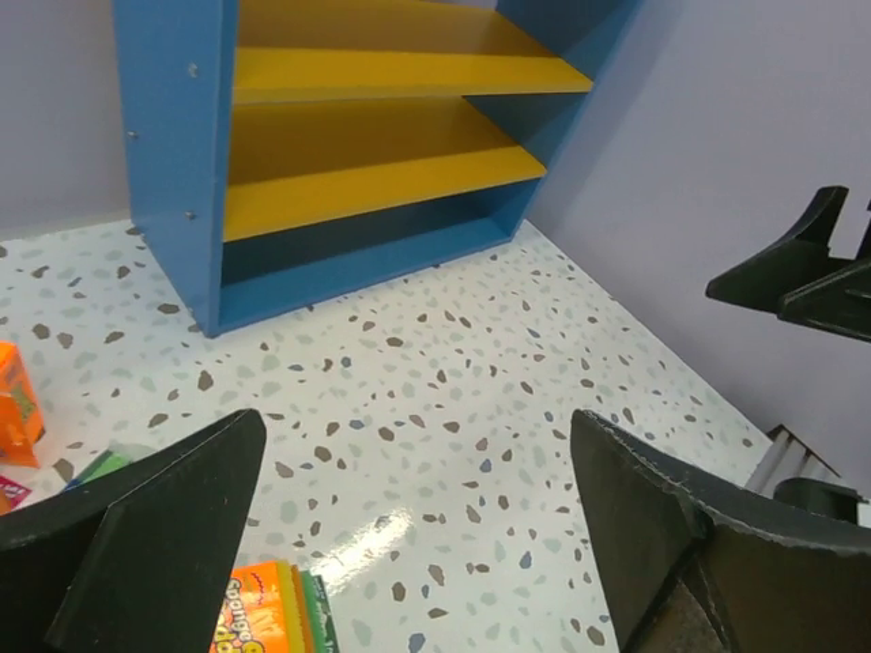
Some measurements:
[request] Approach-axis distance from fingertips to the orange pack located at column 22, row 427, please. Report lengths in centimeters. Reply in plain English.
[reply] Looking down the gripper's axis, the fingertips are behind the orange pack located at column 22, row 427 by 12.2 centimeters.
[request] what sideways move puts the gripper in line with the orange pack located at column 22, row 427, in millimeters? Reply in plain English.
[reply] The left-right offset of the orange pack located at column 22, row 427 with respect to the end effector is 295 millimeters to the left.
